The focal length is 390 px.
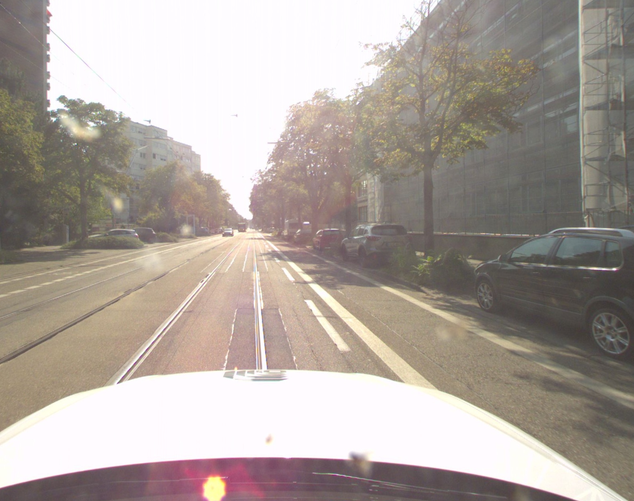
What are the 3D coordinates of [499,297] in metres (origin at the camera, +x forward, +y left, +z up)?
(7.40, -3.02, -0.77)

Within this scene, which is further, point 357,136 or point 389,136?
point 357,136

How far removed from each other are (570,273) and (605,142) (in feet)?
43.6

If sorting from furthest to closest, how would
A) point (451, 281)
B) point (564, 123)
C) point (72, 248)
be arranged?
point (72, 248)
point (564, 123)
point (451, 281)

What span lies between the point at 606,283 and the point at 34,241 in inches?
1313

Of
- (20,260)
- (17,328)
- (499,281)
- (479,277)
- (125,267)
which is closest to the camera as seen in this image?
(17,328)

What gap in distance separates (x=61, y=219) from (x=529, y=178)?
3655cm

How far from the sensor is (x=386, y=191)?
1873 inches

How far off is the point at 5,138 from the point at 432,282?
1649 cm

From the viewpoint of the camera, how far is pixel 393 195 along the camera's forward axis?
153ft

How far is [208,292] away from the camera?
8746mm

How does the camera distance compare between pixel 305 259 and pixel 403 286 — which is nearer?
pixel 403 286

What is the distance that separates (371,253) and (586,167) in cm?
953

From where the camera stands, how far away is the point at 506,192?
89.9ft

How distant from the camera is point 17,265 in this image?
1440 cm

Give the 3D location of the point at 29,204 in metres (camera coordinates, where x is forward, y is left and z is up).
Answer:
(24.29, 20.63, 3.19)

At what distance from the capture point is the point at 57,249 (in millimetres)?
23850

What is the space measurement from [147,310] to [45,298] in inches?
120

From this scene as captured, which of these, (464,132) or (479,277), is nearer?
(479,277)

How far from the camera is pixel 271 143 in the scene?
1025 inches

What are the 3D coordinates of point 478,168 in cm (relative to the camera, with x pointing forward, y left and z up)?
(3327, -1242, 658)

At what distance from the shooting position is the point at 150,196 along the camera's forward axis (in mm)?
49539

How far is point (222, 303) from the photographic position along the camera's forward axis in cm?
747
